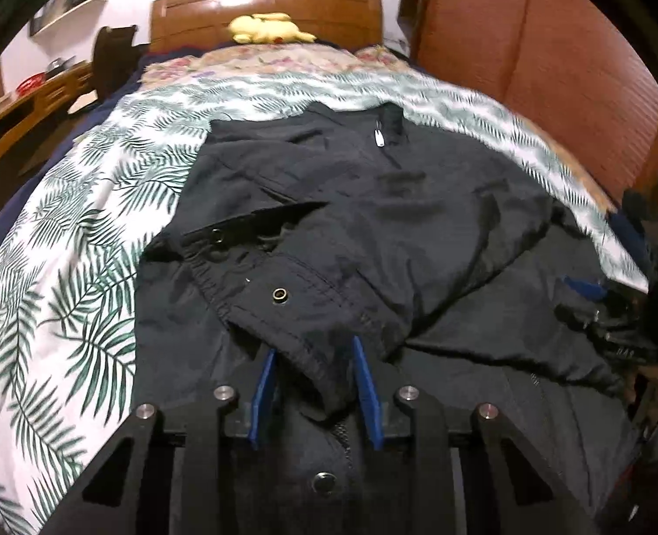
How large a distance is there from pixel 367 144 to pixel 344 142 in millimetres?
36

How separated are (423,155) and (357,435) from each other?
1.204ft

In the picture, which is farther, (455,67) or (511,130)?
(455,67)

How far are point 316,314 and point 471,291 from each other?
0.137 m

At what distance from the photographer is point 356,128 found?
37.8cm

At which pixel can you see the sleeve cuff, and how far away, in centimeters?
[294,326], 11.5 centimeters

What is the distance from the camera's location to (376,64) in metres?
1.032

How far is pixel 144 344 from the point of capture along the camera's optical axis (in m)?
0.141

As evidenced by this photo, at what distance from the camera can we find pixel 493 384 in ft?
0.445

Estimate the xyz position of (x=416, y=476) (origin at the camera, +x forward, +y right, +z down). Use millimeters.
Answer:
(45, 21, 47)

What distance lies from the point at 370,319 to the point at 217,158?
0.222m

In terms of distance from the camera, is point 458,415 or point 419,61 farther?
point 419,61

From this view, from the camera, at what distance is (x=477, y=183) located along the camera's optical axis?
1.076 feet

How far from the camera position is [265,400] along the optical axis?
0.249 feet

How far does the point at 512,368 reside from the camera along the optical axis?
0.466 ft

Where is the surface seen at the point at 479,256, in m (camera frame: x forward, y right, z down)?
(0.194, 0.122, -0.009)

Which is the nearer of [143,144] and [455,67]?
[143,144]

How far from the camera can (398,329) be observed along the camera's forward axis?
13.9 centimetres
